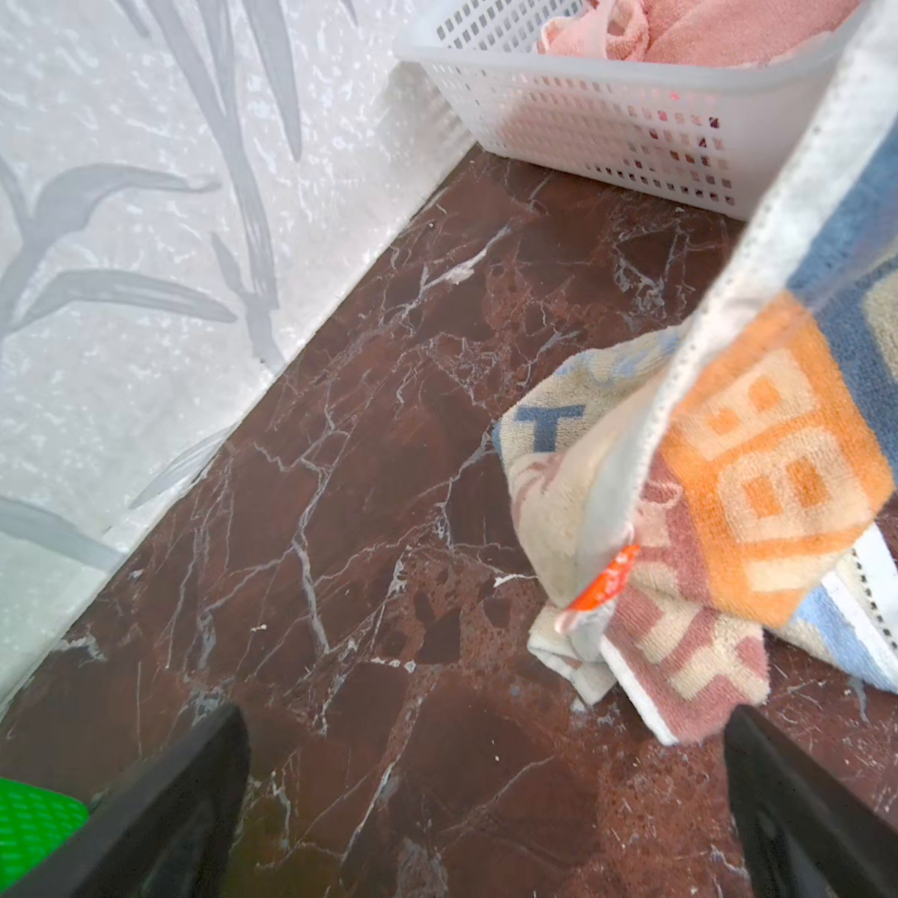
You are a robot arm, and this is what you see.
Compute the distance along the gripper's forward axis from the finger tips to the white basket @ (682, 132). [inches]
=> 10.3 inches
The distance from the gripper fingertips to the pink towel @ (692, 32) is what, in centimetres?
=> 39.6 centimetres
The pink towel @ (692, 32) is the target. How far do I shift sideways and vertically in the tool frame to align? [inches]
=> 5.3 inches to the right, 6.5 inches up
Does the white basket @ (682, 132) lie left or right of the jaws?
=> Right
